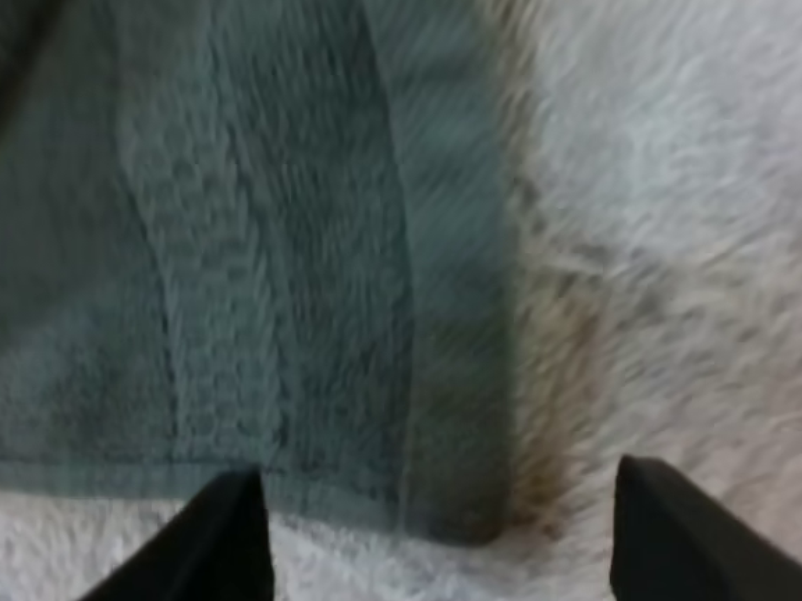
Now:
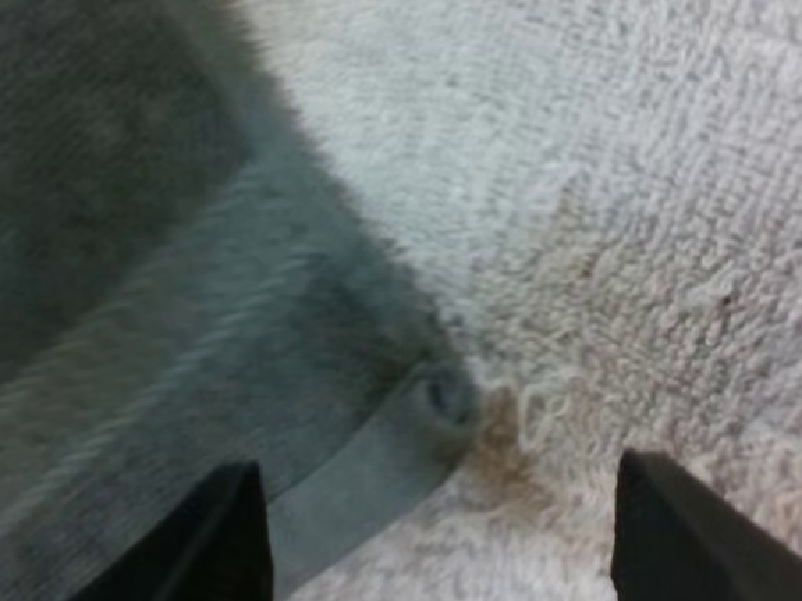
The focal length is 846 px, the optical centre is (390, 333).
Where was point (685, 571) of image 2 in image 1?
on the gripper
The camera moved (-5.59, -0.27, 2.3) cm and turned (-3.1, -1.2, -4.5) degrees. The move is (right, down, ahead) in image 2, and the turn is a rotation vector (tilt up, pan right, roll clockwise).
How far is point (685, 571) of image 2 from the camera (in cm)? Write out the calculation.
Same point in image 1: it moves with the camera, so can't triangulate
Depth ≈ 10.1 cm
